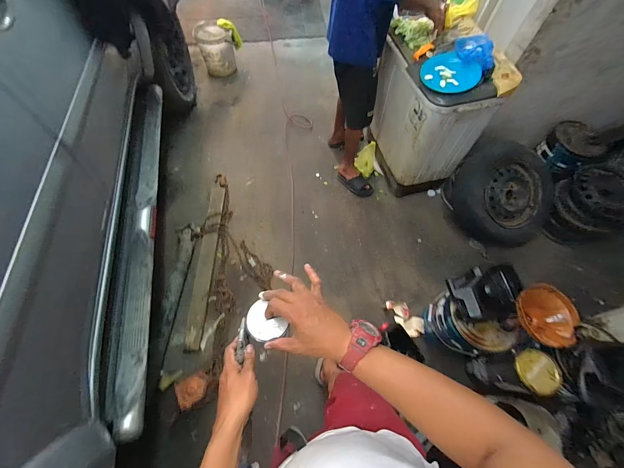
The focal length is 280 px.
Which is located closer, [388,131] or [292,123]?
[388,131]

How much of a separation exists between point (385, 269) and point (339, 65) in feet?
3.755

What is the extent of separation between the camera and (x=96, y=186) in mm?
882

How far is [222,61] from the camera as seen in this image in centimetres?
222.8

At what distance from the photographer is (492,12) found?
1.331 m

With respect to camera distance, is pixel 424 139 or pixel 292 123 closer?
pixel 424 139

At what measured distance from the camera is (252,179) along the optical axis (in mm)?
1887

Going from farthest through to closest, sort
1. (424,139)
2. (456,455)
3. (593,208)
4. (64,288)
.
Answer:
(593,208), (424,139), (64,288), (456,455)

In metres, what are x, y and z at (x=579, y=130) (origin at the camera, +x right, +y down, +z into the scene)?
(1.490, -0.577, 1.547)

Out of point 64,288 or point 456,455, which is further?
point 64,288

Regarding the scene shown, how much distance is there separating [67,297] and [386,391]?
29.49 inches

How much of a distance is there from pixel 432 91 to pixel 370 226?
2.689 feet

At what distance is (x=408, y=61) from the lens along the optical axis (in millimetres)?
1330

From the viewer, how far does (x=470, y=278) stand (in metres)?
1.130

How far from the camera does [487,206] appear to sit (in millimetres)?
1589

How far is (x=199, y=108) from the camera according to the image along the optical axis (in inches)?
87.39

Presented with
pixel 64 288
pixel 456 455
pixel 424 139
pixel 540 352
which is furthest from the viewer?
pixel 424 139

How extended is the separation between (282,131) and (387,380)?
6.429 feet

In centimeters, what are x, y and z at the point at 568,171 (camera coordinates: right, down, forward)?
(151.4, -36.9, 164.2)

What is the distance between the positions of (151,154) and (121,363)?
0.926m

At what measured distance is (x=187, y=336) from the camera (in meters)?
1.403

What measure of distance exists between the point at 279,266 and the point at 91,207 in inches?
37.24

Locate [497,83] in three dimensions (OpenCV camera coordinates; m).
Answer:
(0.822, -0.668, 1.233)
